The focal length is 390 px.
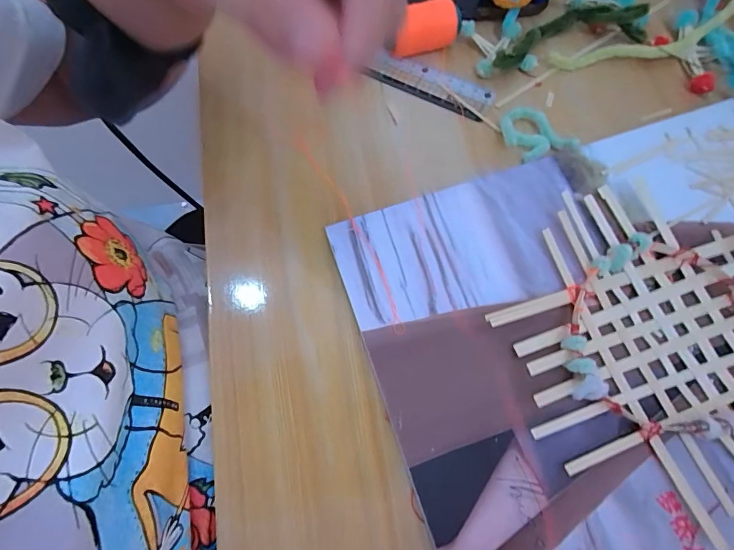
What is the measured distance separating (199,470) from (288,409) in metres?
0.058

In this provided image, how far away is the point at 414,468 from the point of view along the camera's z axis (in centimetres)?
19.8

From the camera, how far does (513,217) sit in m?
0.246

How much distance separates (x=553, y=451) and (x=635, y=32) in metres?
0.300

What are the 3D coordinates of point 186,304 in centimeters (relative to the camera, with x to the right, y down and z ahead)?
(-11.7, 1.9, 25.5)

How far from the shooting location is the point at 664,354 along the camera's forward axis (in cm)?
21.5

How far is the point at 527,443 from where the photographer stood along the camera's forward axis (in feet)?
0.666

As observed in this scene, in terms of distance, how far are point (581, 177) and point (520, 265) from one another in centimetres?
7.5

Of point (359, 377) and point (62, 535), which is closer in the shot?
point (62, 535)

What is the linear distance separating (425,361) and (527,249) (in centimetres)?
9.3

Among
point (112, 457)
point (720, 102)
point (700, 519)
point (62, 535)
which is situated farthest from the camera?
point (720, 102)

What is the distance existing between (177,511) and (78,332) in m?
0.096

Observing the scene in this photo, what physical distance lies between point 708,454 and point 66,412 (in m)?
0.290

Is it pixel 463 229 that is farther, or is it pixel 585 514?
pixel 463 229

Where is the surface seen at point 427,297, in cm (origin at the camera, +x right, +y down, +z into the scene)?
(3.5, 1.3, 22.9)

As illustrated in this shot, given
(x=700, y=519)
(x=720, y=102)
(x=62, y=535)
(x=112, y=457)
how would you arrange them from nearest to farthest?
1. (x=62, y=535)
2. (x=112, y=457)
3. (x=700, y=519)
4. (x=720, y=102)

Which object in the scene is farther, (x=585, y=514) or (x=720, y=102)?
(x=720, y=102)

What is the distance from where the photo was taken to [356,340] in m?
0.223

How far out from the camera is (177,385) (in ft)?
0.670

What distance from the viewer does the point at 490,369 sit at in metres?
0.215

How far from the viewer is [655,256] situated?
0.758ft

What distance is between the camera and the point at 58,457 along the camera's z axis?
143 millimetres

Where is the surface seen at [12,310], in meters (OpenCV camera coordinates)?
(-0.125, 0.012, 0.139)
